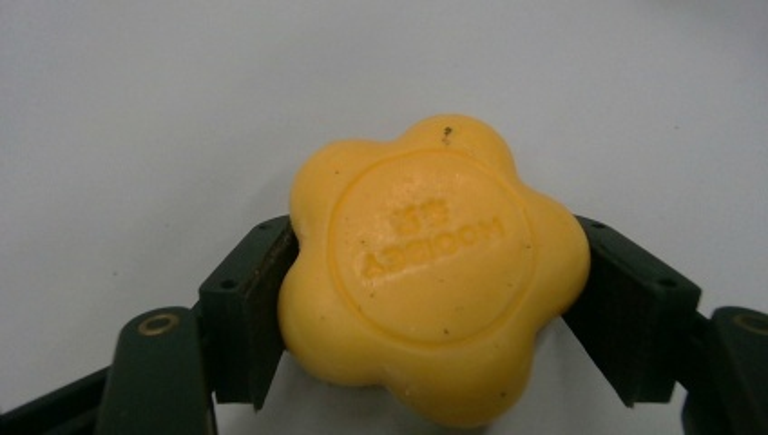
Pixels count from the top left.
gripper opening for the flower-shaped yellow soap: 55 mm
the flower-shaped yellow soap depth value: 66 mm
